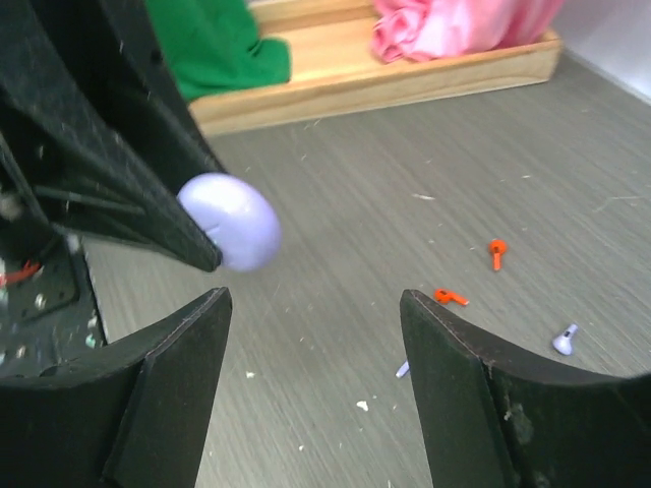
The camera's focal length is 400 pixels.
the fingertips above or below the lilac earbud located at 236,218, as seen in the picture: below
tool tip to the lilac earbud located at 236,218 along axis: 30 millimetres
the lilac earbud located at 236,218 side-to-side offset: left 31 millimetres
